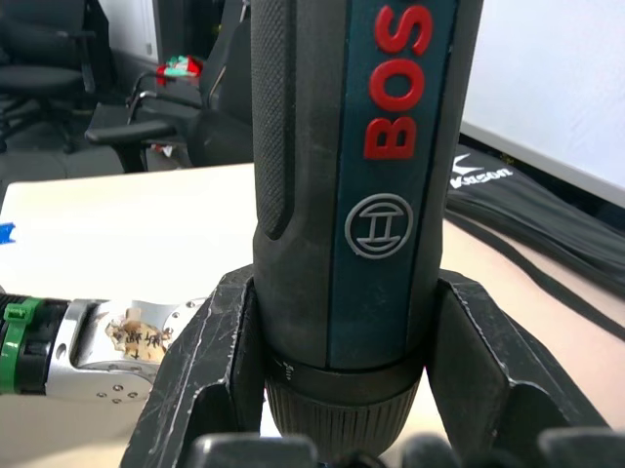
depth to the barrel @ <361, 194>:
6.1 centimeters
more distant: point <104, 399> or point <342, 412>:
Point <104, 399>
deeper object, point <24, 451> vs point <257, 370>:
Point <24, 451>
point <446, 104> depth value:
6.1 centimeters
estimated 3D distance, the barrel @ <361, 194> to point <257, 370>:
3.9 centimeters
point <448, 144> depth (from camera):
6.3 centimeters
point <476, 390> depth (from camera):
6.4 centimeters
